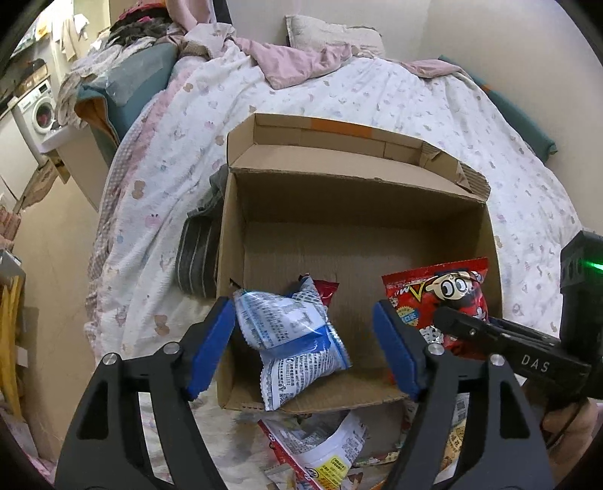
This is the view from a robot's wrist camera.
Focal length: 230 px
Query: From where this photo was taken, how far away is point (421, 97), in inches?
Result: 25.6 inches
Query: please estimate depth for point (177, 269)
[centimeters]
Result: 23.7 centimeters
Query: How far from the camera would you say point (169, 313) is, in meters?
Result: 0.234 meters
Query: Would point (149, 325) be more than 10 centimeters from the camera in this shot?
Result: yes
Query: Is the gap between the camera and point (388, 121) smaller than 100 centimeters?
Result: yes
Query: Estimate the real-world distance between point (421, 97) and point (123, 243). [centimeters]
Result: 95.2 centimeters
